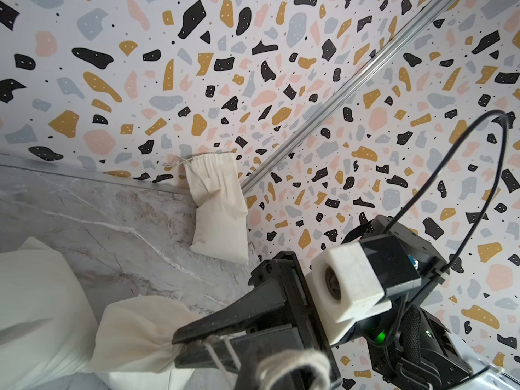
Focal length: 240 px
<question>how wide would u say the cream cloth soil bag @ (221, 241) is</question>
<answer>14.1 cm</answer>
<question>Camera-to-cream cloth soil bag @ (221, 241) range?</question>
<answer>60.6 cm</answer>
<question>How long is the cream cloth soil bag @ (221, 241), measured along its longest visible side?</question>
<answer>27.6 cm</answer>
